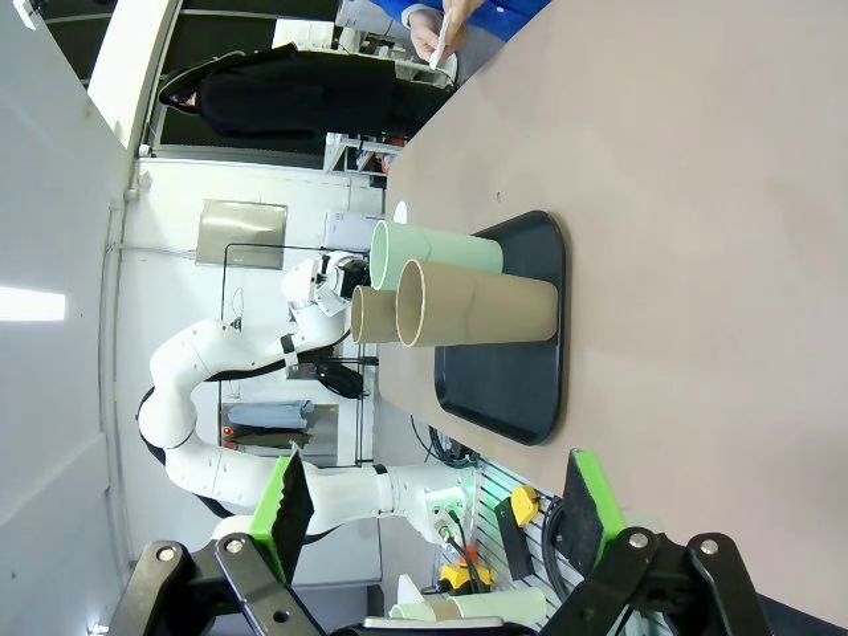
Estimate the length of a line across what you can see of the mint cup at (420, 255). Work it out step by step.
Actual size ≈ 17.0 cm
Endpoints: (370, 255), (502, 255)
Apparent size = 502 - 370 = 132 px
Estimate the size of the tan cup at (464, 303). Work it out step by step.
Actual size ≈ 16.8 cm
Endpoints: (396, 303), (558, 303)
Apparent size = 558 - 396 = 162 px
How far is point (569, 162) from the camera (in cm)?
48.1
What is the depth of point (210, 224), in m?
3.913
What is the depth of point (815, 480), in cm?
21.8
